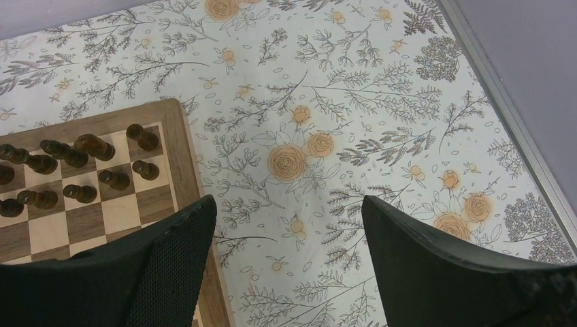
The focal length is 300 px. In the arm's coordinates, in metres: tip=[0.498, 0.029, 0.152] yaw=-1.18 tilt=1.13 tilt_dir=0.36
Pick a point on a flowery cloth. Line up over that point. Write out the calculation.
Flowery cloth: pixel (327, 90)
Going straight down, the gripper lands at: (283, 222)
Offset right in the image ≈ 0.049 m
Offset up in the image ≈ 0.144 m
Image right, in the arm's axes = (cos(yaw), sin(yaw)) = (cos(-1.18), sin(-1.18)) = (0.381, -0.925)
Image up, in the arm's axes = (-sin(yaw), cos(yaw)) = (0.925, 0.381)
Move = offset right · image right + offset up · image up = 0.049 · (0.381, -0.925) + 0.144 · (0.925, 0.381) = (0.152, 0.010) m
Goal = tip + move = (0.498, 0.029) + (0.152, 0.010) = (0.650, 0.039) m
Distance to move = √(0.152² + 0.010²) = 0.152 m
Lined up to begin with (within 0.02 m)? 0.152 ≥ 0.02, so no
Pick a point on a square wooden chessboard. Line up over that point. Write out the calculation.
Square wooden chessboard: pixel (56, 231)
Going straight down, the gripper lands at: (283, 222)
Offset right in the image ≈ -0.199 m
Offset up in the image ≈ -0.010 m
Image right, in the arm's axes = (cos(yaw), sin(yaw)) = (cos(-1.18), sin(-1.18)) = (0.381, -0.925)
Image up, in the arm's axes = (-sin(yaw), cos(yaw)) = (0.925, 0.381)
Move = offset right · image right + offset up · image up = -0.199 · (0.381, -0.925) + (-0.010) · (0.925, 0.381) = (-0.085, 0.180) m
Goal = tip + move = (0.498, 0.029) + (-0.085, 0.180) = (0.413, 0.209) m
Distance to move = √((-0.085)² + 0.180²) = 0.199 m
Lined up to begin with (within 0.02 m)? 0.199 ≥ 0.02, so no
